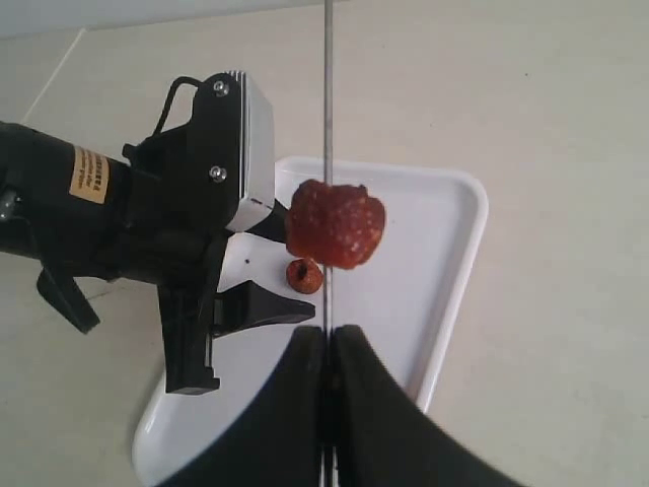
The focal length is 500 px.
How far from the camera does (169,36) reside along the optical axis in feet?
2.114

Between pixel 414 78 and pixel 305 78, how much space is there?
11.4 centimetres

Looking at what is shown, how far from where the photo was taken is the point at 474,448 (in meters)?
0.260

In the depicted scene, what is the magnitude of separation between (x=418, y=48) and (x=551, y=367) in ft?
0.890

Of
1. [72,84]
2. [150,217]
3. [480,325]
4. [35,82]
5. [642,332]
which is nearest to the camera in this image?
[150,217]

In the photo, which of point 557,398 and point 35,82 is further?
point 35,82

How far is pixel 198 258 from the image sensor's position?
23.1 centimetres

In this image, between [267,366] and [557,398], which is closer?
[557,398]

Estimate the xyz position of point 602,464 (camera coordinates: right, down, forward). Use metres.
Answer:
(0.128, 0.110, 0.231)

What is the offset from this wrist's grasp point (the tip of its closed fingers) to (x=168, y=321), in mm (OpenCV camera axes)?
(-74, 12, 117)

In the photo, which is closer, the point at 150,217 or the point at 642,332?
the point at 150,217

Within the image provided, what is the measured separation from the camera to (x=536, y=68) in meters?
0.348

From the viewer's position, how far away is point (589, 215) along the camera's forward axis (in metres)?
0.285

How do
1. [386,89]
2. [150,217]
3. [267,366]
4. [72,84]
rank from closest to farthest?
[150,217] → [267,366] → [386,89] → [72,84]

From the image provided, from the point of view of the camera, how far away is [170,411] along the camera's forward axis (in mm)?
363

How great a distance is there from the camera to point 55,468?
39.9 centimetres

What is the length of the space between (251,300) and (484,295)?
0.442 ft

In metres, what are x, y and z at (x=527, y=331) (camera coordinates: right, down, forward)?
(0.111, 0.058, 0.272)

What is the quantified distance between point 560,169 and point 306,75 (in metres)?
0.253

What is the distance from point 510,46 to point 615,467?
27.9cm

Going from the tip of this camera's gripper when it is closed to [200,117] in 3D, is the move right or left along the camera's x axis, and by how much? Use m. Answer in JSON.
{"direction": "left", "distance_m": 0.051}

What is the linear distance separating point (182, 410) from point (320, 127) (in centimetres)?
24.7

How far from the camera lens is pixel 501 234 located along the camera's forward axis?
305 mm

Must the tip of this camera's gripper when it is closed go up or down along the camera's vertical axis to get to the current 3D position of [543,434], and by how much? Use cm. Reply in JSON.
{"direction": "down", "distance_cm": 7.0}

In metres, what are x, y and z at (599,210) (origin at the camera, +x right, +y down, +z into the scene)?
(0.155, -0.007, 0.283)

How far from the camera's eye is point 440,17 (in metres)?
0.419

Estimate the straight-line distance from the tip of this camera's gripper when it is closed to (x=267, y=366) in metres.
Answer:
0.234
